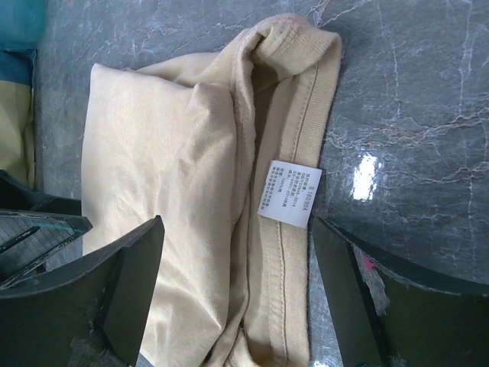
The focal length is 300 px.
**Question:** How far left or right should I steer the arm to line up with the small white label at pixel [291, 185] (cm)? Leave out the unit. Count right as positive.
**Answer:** 2.7

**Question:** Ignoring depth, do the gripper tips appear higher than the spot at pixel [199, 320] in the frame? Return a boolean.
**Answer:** True

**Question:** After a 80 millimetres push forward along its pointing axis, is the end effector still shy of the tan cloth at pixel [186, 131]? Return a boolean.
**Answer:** False

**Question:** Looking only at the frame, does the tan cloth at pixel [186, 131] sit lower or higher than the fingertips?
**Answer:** Higher

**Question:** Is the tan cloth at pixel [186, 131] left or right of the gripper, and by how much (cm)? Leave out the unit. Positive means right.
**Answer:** -2.9

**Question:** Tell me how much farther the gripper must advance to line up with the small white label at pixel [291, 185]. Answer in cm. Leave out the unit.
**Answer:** 1.8

